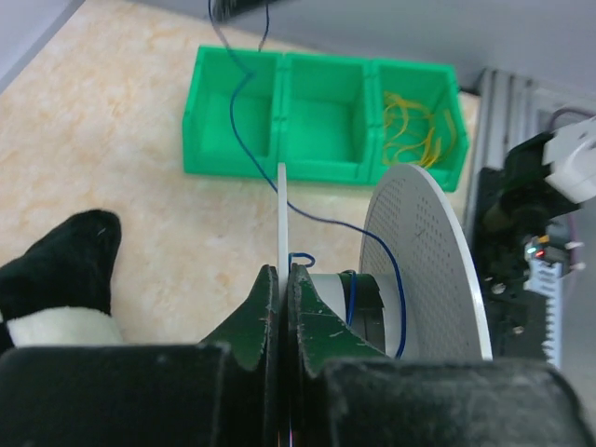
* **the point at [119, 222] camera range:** 0.466 m
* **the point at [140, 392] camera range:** 0.032 m
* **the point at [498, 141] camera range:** 0.629 m
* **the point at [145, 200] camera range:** 0.530 m
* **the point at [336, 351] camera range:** 0.076 m
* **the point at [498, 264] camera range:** 0.513 m
